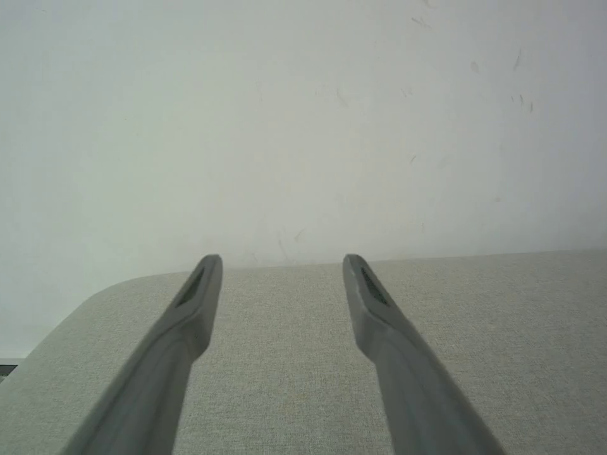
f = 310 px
The z-distance from the camera to point [470, 107] is 18.7 inches.
Measured in 3D, the distance from point [300, 72] to point [47, 430] is 19.1 inches.
Going straight from point [236, 395] to point [480, 309] covers 9.4 inches.
In this image, the depth of point [351, 208] is roughly 21.4 inches.
From the camera's viewpoint, the closer of point [326, 96] and point [236, 395] is point [236, 395].
Between point [300, 72] and point [47, 430], the nearer to the camera turns out to be point [47, 430].
